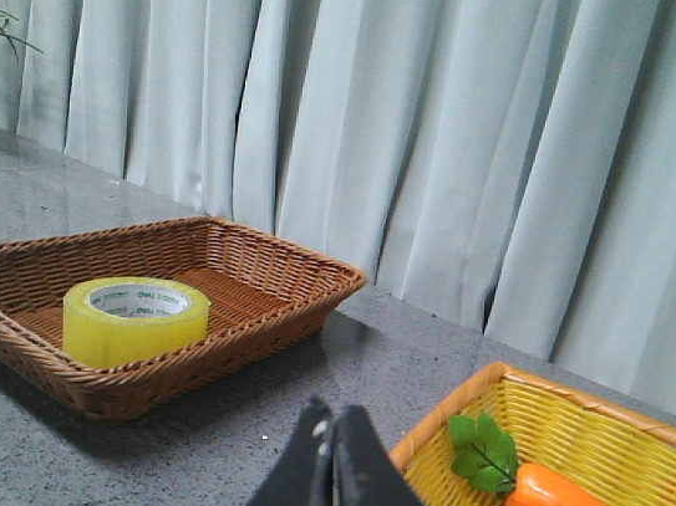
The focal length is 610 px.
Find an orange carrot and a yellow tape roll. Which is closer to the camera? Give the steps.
Orange carrot: at (547, 501), depth ≈ 38.5 cm
Yellow tape roll: at (121, 320), depth ≈ 44.4 cm
Depths: 38.5 < 44.4
Closer to the camera: orange carrot
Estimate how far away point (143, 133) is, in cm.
101.7
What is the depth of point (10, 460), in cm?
38.8
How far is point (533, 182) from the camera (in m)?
0.635
